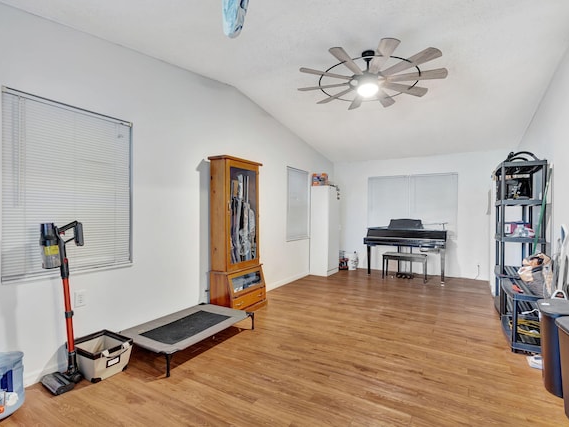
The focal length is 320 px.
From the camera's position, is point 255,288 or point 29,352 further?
point 255,288

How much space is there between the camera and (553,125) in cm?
304

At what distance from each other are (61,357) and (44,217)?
111 centimetres

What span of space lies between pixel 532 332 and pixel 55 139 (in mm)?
4282

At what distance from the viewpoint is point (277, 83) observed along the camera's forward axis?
392 centimetres

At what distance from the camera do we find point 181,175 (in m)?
3.56

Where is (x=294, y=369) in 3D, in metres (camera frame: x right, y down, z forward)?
(0.08, 1.25, 2.51)

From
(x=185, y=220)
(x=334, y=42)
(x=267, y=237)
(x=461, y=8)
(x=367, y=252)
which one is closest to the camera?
(x=461, y=8)

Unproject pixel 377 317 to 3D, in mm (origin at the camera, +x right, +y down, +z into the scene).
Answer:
(1095, 1221, 3652)

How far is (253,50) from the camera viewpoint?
10.3 feet

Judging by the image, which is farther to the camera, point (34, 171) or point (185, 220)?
point (185, 220)

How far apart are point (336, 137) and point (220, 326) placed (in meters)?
3.82

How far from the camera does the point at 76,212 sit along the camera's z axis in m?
2.68

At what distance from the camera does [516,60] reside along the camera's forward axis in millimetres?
2978

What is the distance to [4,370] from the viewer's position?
79.8 inches

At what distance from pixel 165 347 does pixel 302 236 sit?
3646mm

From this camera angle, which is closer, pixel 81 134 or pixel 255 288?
pixel 81 134

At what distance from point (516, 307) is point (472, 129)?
10.1 ft

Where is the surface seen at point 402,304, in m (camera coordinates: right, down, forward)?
(1.58, 1.22, 4.15)

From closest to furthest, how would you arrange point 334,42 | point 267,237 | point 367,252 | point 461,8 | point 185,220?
1. point 461,8
2. point 334,42
3. point 185,220
4. point 267,237
5. point 367,252

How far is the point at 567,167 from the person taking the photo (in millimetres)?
2563

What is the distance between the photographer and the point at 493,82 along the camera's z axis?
3.43 meters

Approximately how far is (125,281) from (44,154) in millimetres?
1260
